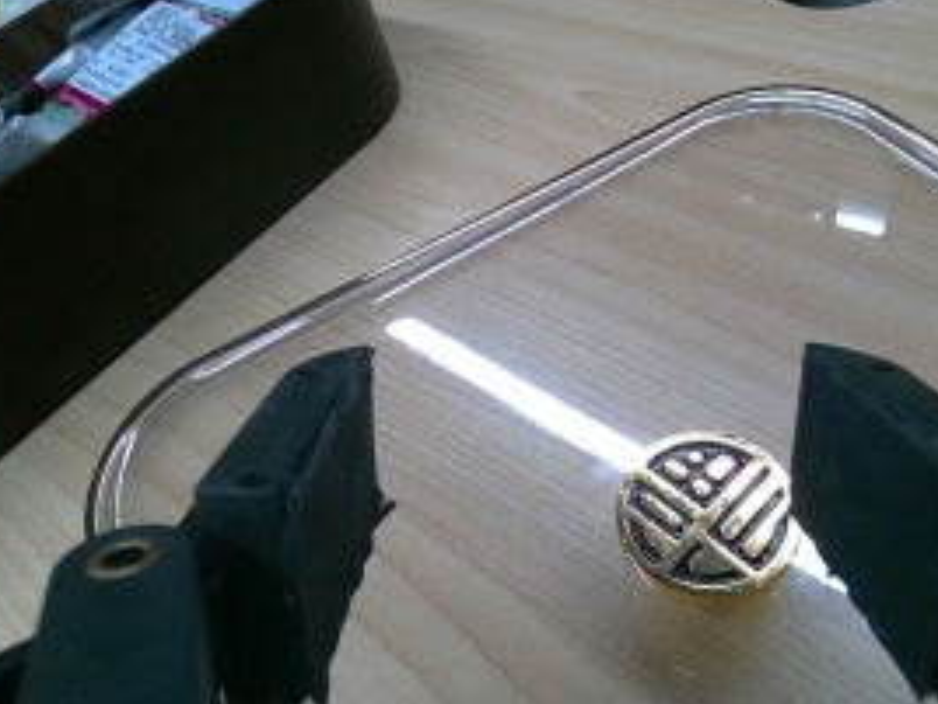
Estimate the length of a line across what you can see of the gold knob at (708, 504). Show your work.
Real size ≈ 3.0 cm
Edges: (708, 432), (708, 593)
Size in the image = 593 - 432 = 161 px
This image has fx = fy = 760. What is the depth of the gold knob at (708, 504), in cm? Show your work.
Distance = focal length · real size / size in the image = 760 · 3.0 / 161 = 14.2 cm
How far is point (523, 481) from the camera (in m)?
0.184
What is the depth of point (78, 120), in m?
0.215
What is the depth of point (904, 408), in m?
0.081
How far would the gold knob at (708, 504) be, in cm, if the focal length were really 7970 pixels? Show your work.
Distance = focal length · real size / size in the image = 7970 · 3.0 / 161 = 148.5 cm
